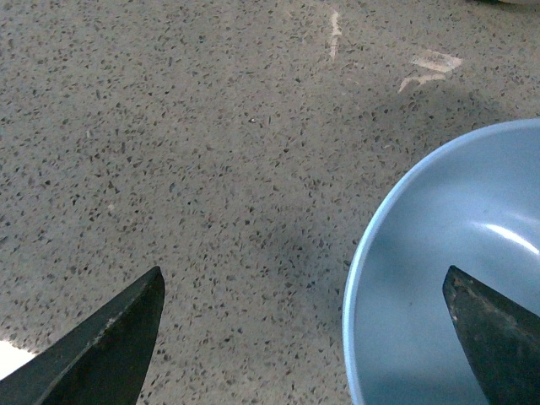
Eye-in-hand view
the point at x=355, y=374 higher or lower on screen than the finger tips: Lower.
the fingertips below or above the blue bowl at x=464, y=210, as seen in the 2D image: Below.
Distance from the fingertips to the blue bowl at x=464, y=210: 95 millimeters.
